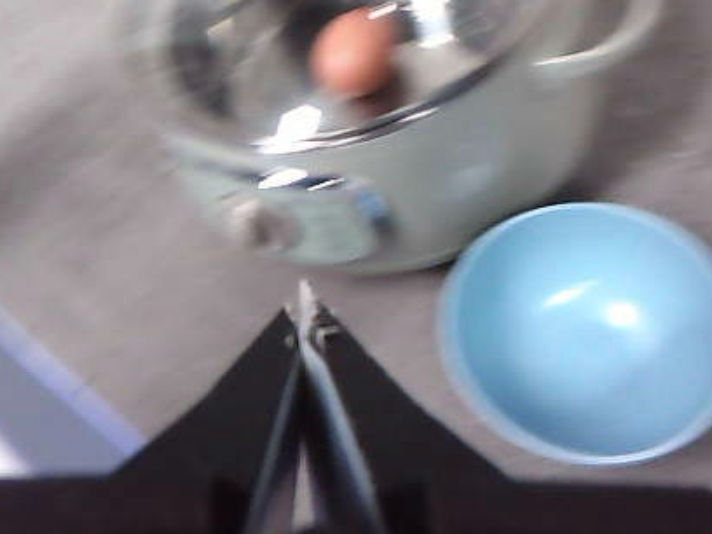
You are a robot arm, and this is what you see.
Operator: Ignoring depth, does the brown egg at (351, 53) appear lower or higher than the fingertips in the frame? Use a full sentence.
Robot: The brown egg at (351, 53) is higher in the frame.
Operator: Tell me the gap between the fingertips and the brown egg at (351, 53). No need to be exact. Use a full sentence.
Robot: The brown egg at (351, 53) sits 317 millimeters from the gripper's fingertips.
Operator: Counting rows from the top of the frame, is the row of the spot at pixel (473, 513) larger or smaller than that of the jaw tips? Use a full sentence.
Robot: The row number is larger for the spot at pixel (473, 513).
